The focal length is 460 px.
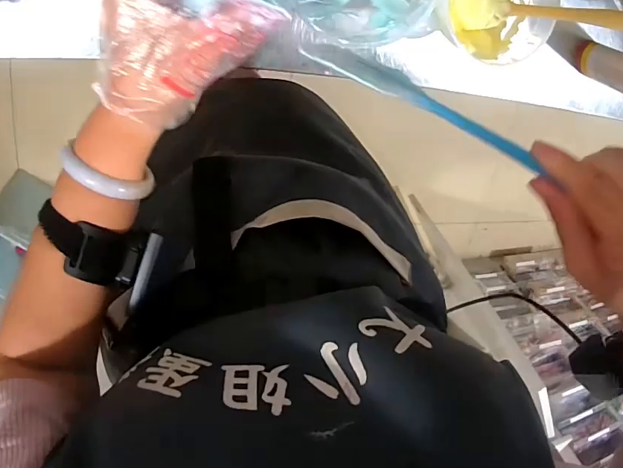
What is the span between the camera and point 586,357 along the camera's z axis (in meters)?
0.292

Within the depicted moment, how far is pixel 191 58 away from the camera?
217 mm

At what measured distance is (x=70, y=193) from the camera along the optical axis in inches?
10.19

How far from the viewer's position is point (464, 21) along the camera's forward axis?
14.54 inches

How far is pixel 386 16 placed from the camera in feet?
1.118

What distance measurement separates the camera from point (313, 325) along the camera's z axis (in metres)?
0.241

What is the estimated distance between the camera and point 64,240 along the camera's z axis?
25.8 centimetres

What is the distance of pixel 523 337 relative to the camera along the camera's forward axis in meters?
1.418
